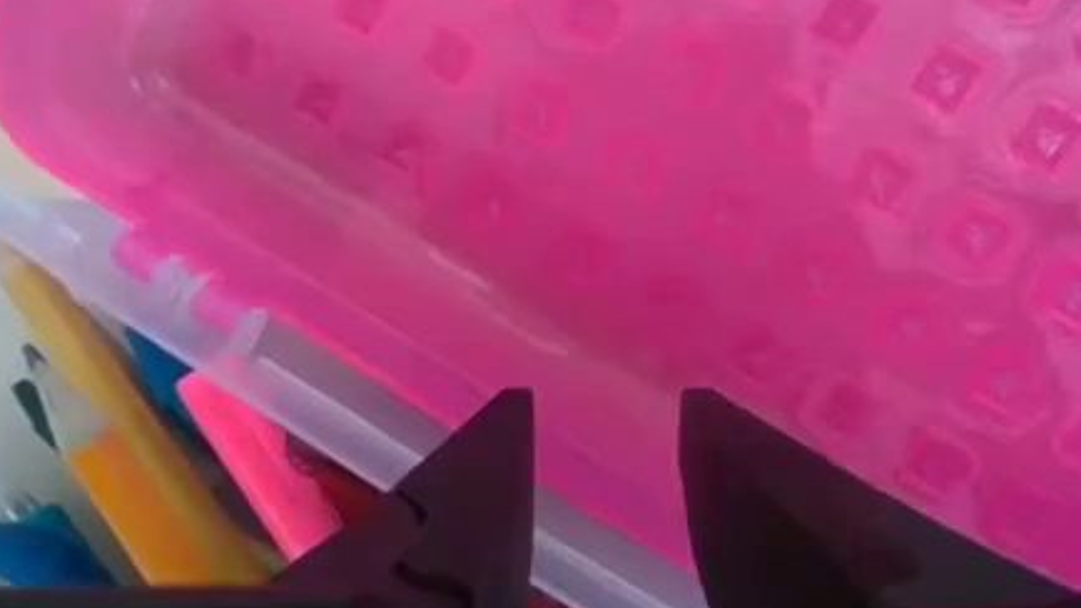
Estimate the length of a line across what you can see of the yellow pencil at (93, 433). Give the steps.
True size ≈ 1.4 cm
Opposite edges: (63, 454), (144, 400)
Size in the image = √((144 − 63)² + (454 − 400)²) = 97 px
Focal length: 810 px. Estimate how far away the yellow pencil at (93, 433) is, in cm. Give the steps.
Depth = focal length × true size ÷ size in the image = 810 × 1.4 ÷ 97 = 11.7 cm
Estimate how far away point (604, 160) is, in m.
0.13
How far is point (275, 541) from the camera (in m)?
0.12
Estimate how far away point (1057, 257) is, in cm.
12.6
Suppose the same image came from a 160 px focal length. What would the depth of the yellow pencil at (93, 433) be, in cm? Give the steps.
Depth = focal length × true size ÷ size in the image = 160 × 1.4 ÷ 97 = 2.3 cm
